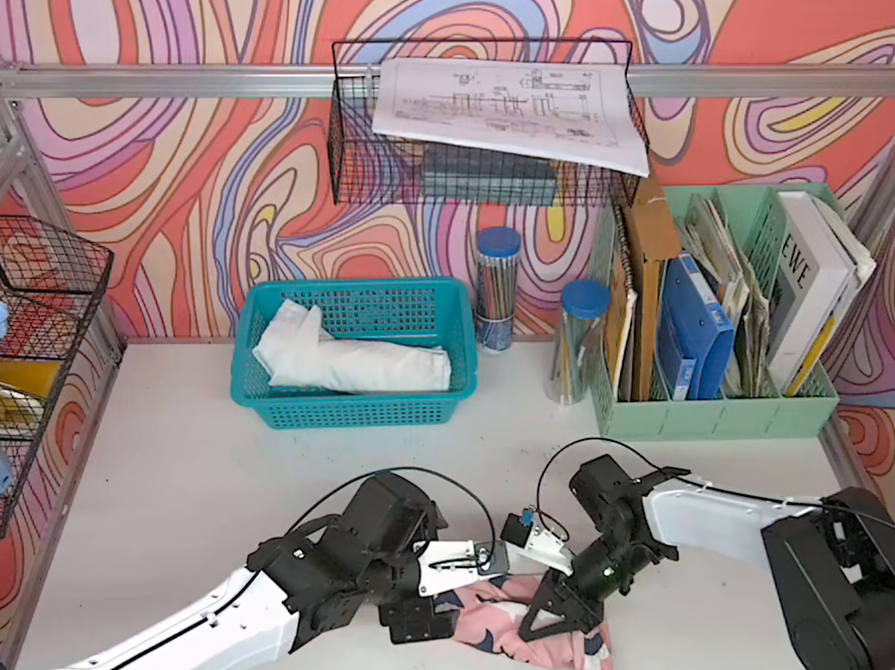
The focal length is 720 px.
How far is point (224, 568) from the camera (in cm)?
55.9
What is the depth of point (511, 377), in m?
1.166
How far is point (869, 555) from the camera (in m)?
0.554
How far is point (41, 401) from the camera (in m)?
0.730
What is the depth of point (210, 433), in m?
1.111
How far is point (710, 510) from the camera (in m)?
0.630
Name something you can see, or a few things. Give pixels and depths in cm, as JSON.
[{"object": "stack of worn papers", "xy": [722, 254], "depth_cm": 97.0}, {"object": "blue binder folder", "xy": [696, 332], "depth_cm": 96.9}, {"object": "white folded cloth", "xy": [297, 349], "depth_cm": 111.9}, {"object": "blue lid pencil tube", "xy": [496, 276], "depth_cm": 110.9}, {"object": "blue lid straw tube", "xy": [577, 331], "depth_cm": 104.5}, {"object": "mint green file organizer", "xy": [815, 404], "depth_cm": 103.4}]
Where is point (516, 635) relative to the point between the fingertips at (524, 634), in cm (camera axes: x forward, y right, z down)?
-1.0, -1.1, -0.2
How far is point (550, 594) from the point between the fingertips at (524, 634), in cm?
7.6
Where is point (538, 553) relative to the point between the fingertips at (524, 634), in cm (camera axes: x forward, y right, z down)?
-3.5, 1.1, -10.4
